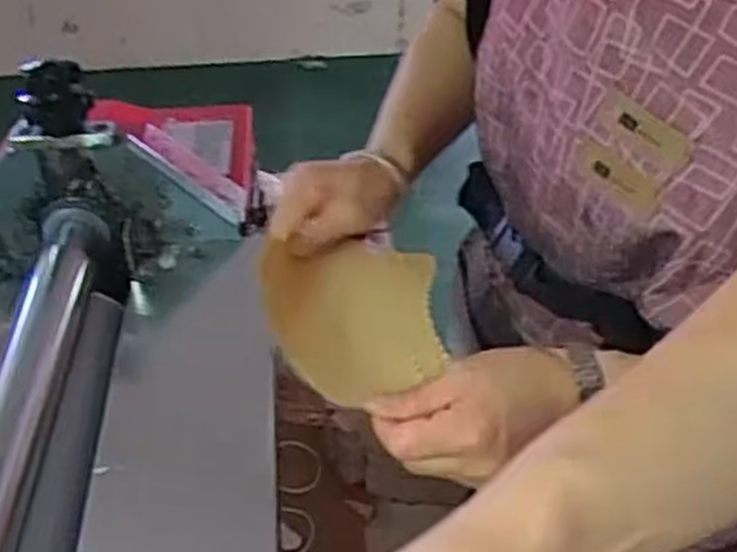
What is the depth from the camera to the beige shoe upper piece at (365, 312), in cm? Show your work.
Edges: (269, 323), (434, 323)
Actual size across the line of sight ≈ 9.5 cm
Size in the image = 434 − 269 = 165 px
Focal length ≈ 870 px
Depth = focal length × actual size ÷ size in the image = 870 × 9.5 ÷ 165 = 50.1 cm
